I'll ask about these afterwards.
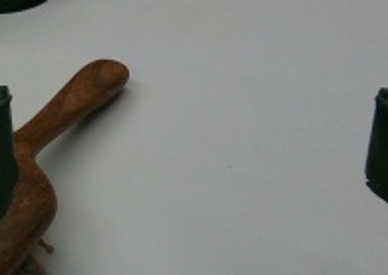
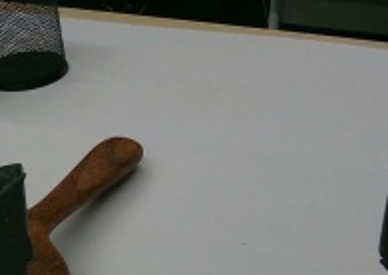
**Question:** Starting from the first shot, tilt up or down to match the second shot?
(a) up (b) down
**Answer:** a

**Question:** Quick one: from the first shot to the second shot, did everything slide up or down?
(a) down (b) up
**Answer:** a

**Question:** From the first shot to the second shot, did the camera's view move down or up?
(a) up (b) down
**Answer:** a

